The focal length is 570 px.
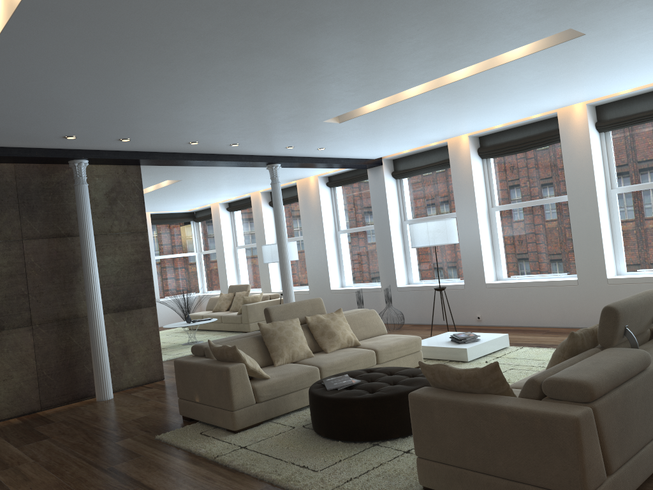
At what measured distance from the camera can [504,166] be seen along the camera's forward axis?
8.86m

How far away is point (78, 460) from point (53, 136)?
3320 mm

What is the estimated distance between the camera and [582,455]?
257 cm

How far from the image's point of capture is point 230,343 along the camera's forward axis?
5.55 meters

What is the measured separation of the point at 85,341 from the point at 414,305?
17.8ft

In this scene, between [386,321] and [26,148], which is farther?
[386,321]

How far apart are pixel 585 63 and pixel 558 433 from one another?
421 centimetres

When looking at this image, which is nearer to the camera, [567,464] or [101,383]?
[567,464]

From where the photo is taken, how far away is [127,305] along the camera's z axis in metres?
7.34

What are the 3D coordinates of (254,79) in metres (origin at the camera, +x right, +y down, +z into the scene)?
(-0.62, -1.42, 4.85)

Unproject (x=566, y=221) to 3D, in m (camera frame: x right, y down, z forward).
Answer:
(3.46, -0.34, 8.16)

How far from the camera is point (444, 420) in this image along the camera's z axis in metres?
3.11

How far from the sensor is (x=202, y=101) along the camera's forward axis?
533cm

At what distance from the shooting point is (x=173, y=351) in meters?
10.00

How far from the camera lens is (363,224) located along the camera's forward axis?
36.8 feet

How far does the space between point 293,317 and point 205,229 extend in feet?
33.3

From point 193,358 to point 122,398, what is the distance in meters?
1.94

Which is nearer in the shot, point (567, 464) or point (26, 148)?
point (567, 464)

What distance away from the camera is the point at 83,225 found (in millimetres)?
6778

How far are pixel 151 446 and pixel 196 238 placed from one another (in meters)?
11.6

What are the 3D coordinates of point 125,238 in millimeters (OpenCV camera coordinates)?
(-2625, -79, 7403)

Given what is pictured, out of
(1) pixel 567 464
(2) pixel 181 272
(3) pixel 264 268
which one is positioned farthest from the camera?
(2) pixel 181 272

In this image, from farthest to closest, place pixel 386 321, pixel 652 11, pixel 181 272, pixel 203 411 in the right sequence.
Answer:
1. pixel 181 272
2. pixel 386 321
3. pixel 203 411
4. pixel 652 11
